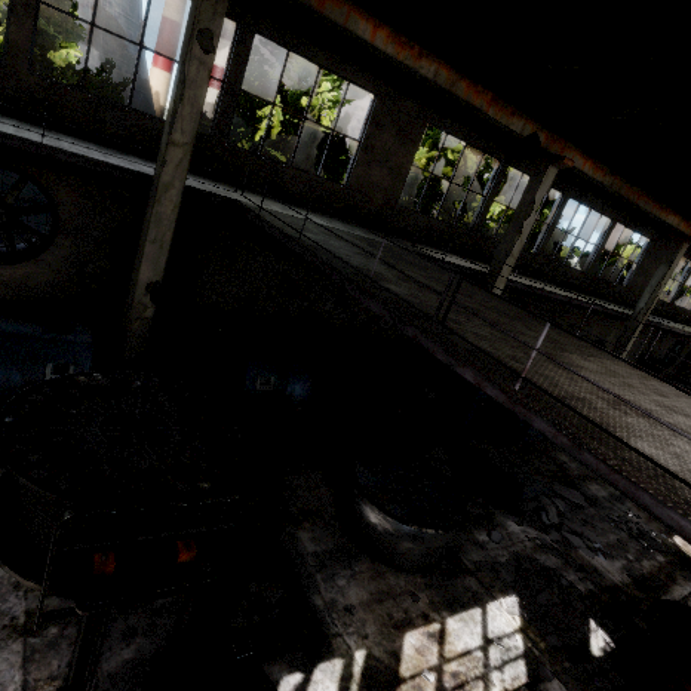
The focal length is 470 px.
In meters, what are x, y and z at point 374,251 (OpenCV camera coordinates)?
(0.61, -1.98, 9.87)

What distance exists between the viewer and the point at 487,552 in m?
8.70

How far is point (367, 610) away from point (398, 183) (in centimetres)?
1193

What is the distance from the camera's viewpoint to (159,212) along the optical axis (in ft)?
29.0

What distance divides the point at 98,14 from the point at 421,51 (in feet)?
226

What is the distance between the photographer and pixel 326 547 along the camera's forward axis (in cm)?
745

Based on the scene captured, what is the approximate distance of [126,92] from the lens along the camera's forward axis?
64167 mm

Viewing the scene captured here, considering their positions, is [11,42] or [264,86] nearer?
[11,42]

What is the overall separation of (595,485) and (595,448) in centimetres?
1100

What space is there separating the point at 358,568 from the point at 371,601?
1.84 feet

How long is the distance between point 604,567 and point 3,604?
32.8 ft

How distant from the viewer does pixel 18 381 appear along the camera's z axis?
21.6ft

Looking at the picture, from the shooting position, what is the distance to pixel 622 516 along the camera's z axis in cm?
1181

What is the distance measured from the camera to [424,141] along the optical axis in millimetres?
25004

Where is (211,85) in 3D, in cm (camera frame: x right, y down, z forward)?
(-2206, -4302, 7737)

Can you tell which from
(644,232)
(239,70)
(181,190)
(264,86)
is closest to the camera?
(181,190)

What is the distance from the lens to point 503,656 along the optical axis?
6.72 metres

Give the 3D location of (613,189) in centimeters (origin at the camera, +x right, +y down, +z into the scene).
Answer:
(874, -512, 1526)

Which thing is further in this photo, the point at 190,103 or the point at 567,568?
the point at 567,568

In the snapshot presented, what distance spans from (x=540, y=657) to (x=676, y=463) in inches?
183

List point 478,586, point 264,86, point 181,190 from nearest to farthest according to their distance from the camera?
point 478,586
point 181,190
point 264,86

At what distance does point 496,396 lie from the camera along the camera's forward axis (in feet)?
14.7
